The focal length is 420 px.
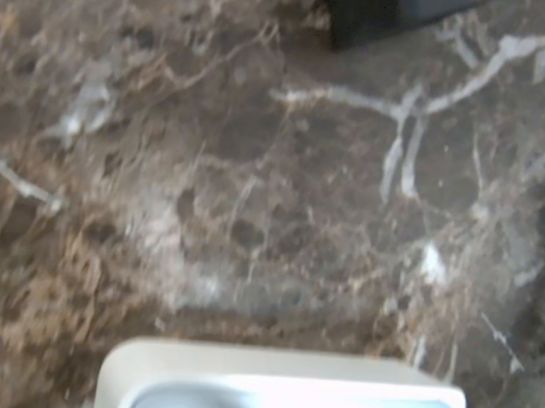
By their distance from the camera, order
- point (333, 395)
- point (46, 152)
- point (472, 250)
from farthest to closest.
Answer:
point (472, 250)
point (333, 395)
point (46, 152)

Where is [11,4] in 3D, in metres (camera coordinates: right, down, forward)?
(-0.057, -0.042, 0.086)

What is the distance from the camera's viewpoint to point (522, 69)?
0.569 ft

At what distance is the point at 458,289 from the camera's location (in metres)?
0.166

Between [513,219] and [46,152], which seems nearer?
[46,152]

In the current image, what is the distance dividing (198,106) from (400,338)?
0.099 m

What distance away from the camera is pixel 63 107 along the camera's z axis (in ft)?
0.306

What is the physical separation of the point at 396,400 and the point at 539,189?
99 mm

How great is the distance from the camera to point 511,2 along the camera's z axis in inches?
6.64

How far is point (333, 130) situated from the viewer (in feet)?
0.442

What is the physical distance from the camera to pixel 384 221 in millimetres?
147

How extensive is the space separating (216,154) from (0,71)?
56 millimetres

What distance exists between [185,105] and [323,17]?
47 mm

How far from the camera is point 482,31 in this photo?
16.3 cm

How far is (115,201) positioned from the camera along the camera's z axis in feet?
0.331

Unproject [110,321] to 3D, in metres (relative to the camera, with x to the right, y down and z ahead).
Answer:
(-0.041, 0.028, 0.101)

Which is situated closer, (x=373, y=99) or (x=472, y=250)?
(x=373, y=99)

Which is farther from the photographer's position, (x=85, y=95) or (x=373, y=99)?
(x=373, y=99)

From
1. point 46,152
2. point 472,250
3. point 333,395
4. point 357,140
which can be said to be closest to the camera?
point 46,152

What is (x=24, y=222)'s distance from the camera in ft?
0.292

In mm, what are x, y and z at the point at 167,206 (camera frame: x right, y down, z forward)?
(-28, 0, 108)

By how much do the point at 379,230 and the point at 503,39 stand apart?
7.2cm
